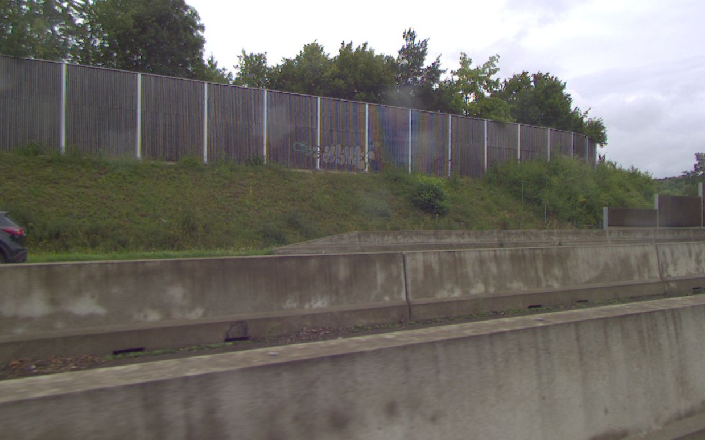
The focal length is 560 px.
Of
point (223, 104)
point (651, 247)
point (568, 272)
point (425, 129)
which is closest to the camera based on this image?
point (568, 272)

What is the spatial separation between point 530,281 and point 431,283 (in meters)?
2.01

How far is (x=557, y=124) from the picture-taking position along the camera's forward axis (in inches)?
2153

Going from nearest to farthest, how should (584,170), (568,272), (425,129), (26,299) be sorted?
1. (26,299)
2. (568,272)
3. (425,129)
4. (584,170)

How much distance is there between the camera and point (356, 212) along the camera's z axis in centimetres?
3376

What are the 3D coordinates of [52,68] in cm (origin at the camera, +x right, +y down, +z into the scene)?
(-1615, -782, 2889)

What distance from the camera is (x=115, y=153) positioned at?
29.4m

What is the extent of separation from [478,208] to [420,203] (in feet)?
17.5

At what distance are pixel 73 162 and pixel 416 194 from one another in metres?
20.5

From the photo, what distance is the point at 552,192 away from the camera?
42.9 meters

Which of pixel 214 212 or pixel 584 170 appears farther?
pixel 584 170

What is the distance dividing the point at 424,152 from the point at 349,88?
7.51 meters

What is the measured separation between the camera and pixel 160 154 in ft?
105

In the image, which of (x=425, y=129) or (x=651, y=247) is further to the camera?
(x=425, y=129)

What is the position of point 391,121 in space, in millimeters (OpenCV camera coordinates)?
(2874, -7003, 41693)

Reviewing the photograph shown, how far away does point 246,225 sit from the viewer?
28.3 metres

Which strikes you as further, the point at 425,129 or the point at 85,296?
the point at 425,129

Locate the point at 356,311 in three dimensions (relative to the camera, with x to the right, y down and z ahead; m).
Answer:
(0.04, 1.09, 7.01)

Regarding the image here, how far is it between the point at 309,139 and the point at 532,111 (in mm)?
24915

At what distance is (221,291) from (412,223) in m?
26.6

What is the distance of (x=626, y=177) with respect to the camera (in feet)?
195

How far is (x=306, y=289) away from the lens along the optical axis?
6.71 metres

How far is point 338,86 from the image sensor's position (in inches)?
1564
